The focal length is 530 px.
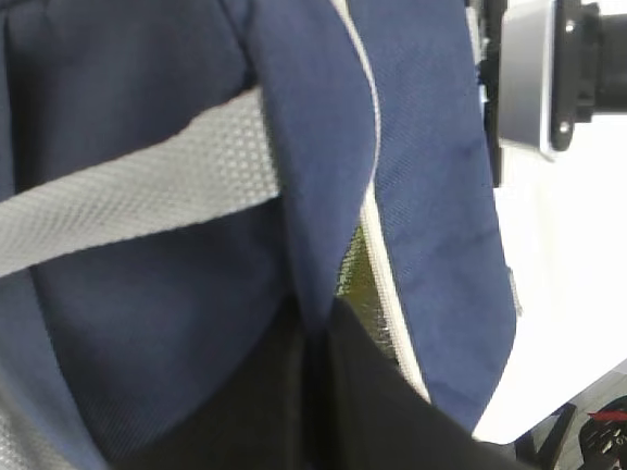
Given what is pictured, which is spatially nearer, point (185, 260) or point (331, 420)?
point (331, 420)

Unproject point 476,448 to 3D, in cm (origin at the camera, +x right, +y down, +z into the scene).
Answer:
(1.9, 2.5, 6.5)

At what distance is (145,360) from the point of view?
12.8 centimetres

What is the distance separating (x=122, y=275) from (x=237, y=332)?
1.17 inches

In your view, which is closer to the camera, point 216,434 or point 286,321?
point 216,434

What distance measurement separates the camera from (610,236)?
0.569 meters

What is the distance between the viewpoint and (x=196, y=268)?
124 mm

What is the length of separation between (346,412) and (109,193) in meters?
0.065

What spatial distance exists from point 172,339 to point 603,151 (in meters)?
0.543

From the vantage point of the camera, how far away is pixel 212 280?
4.88 inches

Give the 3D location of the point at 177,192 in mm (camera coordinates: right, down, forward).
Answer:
(-27, -9, 105)

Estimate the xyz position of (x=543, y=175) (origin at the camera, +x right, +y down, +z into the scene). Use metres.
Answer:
(0.210, -0.054, 0.492)

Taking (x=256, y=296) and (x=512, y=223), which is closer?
(x=256, y=296)

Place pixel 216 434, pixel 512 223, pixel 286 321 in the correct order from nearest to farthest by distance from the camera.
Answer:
pixel 216 434 → pixel 286 321 → pixel 512 223

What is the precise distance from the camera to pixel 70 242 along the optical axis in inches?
4.38

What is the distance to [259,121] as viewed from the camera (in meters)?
0.101

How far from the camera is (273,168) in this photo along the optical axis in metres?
0.103

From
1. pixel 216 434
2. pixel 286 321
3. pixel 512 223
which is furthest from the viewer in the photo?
pixel 512 223

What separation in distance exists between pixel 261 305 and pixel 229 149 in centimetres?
4.0

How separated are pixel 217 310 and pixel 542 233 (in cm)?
44.4

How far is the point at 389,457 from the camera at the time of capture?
62 millimetres

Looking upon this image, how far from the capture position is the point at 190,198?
10.6cm
